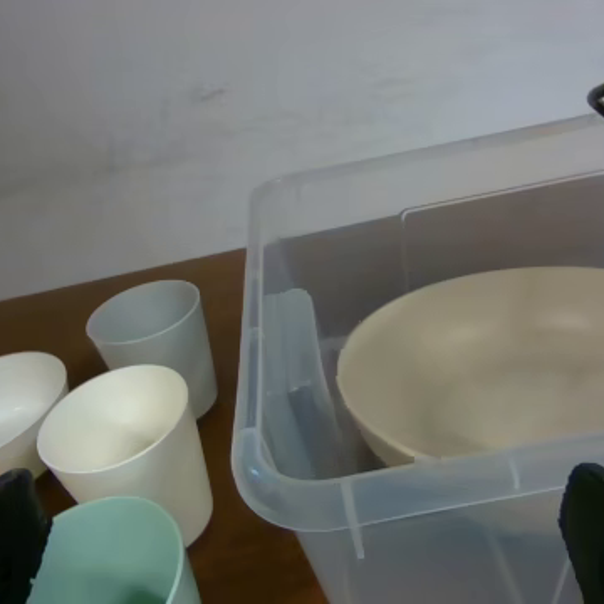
the green cup in-plane end effector correction (m; positive means right and down) = (-0.083, +0.129)
depth reading for the green cup (m) = 0.232
